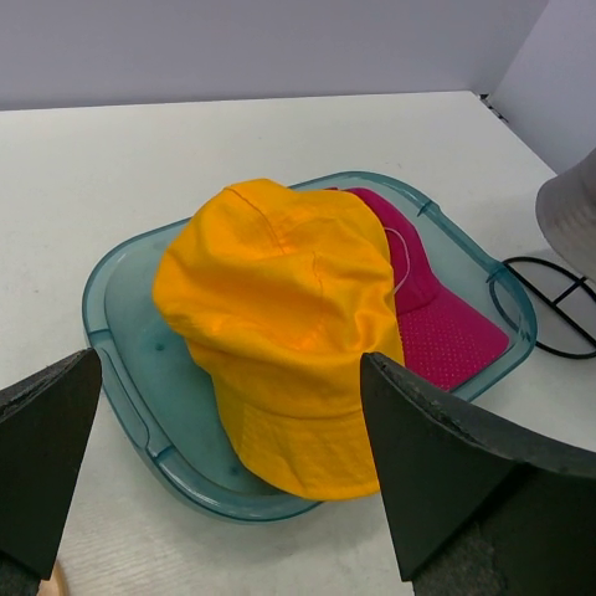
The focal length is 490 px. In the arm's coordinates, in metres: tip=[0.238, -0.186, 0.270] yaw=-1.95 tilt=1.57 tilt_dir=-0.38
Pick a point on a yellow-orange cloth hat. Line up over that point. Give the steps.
Yellow-orange cloth hat: pixel (273, 284)
Spot straight below the gripper: (177, 549)
Offset right in the image ≈ 0.037 m
Offset up in the image ≈ 0.125 m
Image right, in the arm's axes = (cos(yaw), sin(yaw)) = (cos(-1.95), sin(-1.95)) = (-0.370, -0.929)
Image up, in the arm's axes = (-sin(yaw), cos(yaw)) = (0.929, -0.370)
Move = offset right * image right + offset up * image up = 0.037 * (-0.370, -0.929) + 0.125 * (0.929, -0.370) = (0.102, -0.081) m
Goal = tip + move = (0.238, -0.186) + (0.102, -0.081) = (0.340, -0.267) m
Length of the move = sqrt(0.102^2 + (-0.081)^2) = 0.130 m
Lined up to begin with (within 0.02 m)? 0.130 >= 0.02, so no
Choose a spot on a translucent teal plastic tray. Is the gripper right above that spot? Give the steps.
Translucent teal plastic tray: pixel (160, 396)
Spot straight below the gripper: (177, 549)
Offset right in the image ≈ -0.027 m
Offset up in the image ≈ 0.115 m
Image right, in the arm's axes = (cos(yaw), sin(yaw)) = (cos(-1.95), sin(-1.95)) = (-0.370, -0.929)
Image up, in the arm's axes = (-sin(yaw), cos(yaw)) = (0.929, -0.370)
Move = offset right * image right + offset up * image up = -0.027 * (-0.370, -0.929) + 0.115 * (0.929, -0.370) = (0.117, -0.017) m
Goal = tip + move = (0.238, -0.186) + (0.117, -0.017) = (0.355, -0.203) m
Length of the move = sqrt(0.117^2 + (-0.017)^2) = 0.118 m
Lined up (within 0.02 m)? 0.118 >= 0.02, so no
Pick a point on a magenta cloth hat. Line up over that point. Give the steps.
Magenta cloth hat: pixel (451, 342)
Spot straight below the gripper: (177, 549)
Offset right in the image ≈ 0.193 m
Offset up in the image ≈ 0.140 m
Image right, in the arm's axes = (cos(yaw), sin(yaw)) = (cos(-1.95), sin(-1.95)) = (-0.370, -0.929)
Image up, in the arm's axes = (-sin(yaw), cos(yaw)) = (0.929, -0.370)
Move = offset right * image right + offset up * image up = 0.193 * (-0.370, -0.929) + 0.140 * (0.929, -0.370) = (0.059, -0.231) m
Goal = tip + move = (0.238, -0.186) + (0.059, -0.231) = (0.297, -0.417) m
Length of the move = sqrt(0.059^2 + (-0.231)^2) = 0.238 m
Lined up to begin with (within 0.02 m)? 0.238 >= 0.02, so no
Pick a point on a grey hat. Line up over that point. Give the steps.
Grey hat: pixel (591, 210)
Spot straight below the gripper: (177, 549)
Offset right in the image ≈ 0.312 m
Offset up in the image ≈ 0.245 m
Image right, in the arm's axes = (cos(yaw), sin(yaw)) = (cos(-1.95), sin(-1.95)) = (-0.370, -0.929)
Image up, in the arm's axes = (-sin(yaw), cos(yaw)) = (0.929, -0.370)
Move = offset right * image right + offset up * image up = 0.312 * (-0.370, -0.929) + 0.245 * (0.929, -0.370) = (0.112, -0.380) m
Goal = tip + move = (0.238, -0.186) + (0.112, -0.380) = (0.350, -0.566) m
Length of the move = sqrt(0.112^2 + (-0.380)^2) = 0.396 m
Lined up to begin with (within 0.02 m)? 0.396 >= 0.02, so no
